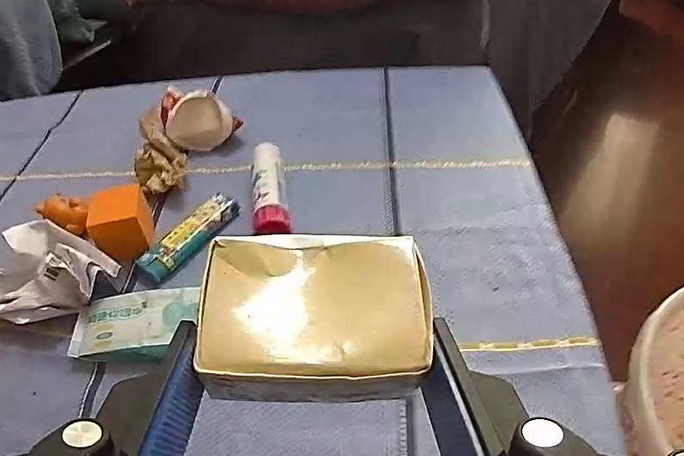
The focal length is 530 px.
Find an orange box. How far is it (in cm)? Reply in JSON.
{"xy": [119, 222], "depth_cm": 31.6}
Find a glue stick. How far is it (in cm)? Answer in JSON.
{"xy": [271, 217], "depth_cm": 32.1}
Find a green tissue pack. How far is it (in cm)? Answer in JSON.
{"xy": [128, 326], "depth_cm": 27.5}
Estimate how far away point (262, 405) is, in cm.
24.6
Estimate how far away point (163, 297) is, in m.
0.289
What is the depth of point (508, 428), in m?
0.076
